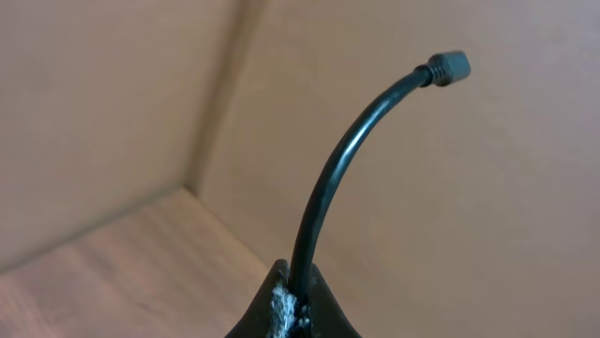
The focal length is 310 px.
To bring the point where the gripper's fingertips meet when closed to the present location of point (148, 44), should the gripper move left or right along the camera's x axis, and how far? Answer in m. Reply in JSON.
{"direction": "left", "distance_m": 0.242}

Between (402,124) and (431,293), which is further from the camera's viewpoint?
(431,293)

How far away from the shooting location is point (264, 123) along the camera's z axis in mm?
610

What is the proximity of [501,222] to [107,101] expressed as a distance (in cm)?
63.5

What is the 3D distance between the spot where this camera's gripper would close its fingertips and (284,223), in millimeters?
588

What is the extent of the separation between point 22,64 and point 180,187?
48.5cm

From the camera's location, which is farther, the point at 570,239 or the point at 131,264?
the point at 131,264

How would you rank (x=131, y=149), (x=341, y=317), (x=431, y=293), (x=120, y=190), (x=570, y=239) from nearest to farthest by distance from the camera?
(x=341, y=317), (x=570, y=239), (x=431, y=293), (x=131, y=149), (x=120, y=190)

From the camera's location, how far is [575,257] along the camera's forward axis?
403mm

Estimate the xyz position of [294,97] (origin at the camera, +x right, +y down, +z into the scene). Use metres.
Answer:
(-0.011, -0.131, 0.552)

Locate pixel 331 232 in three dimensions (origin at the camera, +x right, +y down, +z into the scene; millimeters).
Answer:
(61, 126, 613)

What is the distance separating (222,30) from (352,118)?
311mm

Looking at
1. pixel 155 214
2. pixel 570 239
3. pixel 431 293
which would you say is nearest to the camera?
pixel 570 239

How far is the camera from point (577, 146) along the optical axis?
1.179 ft

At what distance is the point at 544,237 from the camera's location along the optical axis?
1.356 feet

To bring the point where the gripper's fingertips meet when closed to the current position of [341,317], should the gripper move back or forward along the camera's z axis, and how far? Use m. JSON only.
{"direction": "back", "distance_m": 0.034}

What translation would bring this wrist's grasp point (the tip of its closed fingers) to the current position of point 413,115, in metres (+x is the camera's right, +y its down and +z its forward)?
(0.168, -0.114, 0.355)

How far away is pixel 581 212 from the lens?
0.381 meters

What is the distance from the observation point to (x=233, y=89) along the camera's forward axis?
2.047ft

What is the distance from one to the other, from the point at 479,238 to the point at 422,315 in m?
0.204

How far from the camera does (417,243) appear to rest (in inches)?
20.53

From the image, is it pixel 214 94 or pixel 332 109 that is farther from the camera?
pixel 214 94

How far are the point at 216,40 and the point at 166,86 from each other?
0.430 ft

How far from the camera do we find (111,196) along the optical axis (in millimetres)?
642

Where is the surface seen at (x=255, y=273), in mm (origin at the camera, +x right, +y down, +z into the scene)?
(-108, 248, 724)

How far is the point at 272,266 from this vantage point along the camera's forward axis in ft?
2.443

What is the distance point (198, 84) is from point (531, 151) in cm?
58.6
